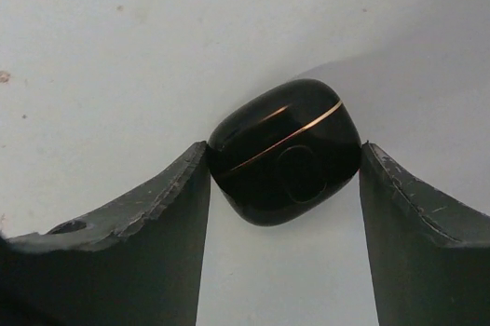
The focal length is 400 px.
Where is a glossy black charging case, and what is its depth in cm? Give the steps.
Pixel: (283, 144)
Opposite edges: (222, 190), (347, 113)
Size in the image = √((347 − 222)² + (190 − 113)²) = 147 px
True size ≈ 5.0 cm
Distance from the camera = focal length × true size ÷ size in the image = 400 × 5.0 ÷ 147 = 13.6 cm
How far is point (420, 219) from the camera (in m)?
0.08
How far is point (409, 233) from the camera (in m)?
0.09
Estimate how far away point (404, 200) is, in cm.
9.0
